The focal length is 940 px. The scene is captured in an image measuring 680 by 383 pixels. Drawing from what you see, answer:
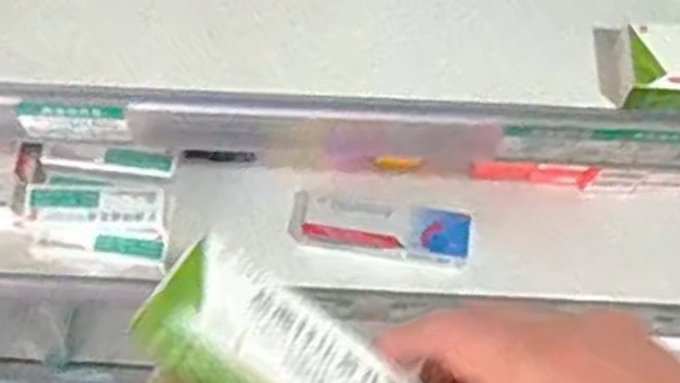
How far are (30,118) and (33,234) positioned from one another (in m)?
0.260

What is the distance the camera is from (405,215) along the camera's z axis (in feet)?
2.535

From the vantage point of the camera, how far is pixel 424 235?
0.768 m

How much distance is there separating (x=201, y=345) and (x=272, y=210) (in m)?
0.490

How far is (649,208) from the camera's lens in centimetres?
82.9

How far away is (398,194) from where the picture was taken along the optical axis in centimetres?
82.1

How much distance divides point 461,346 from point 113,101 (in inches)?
10.68

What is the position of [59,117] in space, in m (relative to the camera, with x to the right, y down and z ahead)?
(-0.156, -0.041, 0.522)

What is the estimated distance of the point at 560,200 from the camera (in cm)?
83.5

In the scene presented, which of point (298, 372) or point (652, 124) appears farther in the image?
point (652, 124)

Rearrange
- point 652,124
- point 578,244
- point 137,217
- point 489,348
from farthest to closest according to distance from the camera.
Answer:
point 578,244 > point 137,217 > point 652,124 > point 489,348

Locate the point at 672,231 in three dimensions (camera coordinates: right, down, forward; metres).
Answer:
(0.290, 0.035, 0.829)

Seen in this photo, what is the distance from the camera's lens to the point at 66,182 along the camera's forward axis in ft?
2.535

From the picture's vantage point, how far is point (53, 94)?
1.677ft

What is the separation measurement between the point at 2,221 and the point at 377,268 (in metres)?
0.308

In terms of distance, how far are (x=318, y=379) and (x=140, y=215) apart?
43.6 centimetres

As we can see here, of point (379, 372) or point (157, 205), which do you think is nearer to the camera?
point (379, 372)

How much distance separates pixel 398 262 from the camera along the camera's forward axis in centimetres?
76.6

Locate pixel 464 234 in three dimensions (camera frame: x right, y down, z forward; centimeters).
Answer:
(10.3, 3.6, 78.2)

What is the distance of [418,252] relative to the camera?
0.765m

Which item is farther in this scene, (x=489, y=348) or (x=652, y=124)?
(x=652, y=124)

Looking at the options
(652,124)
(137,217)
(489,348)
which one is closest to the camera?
(489,348)

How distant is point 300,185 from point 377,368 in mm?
476
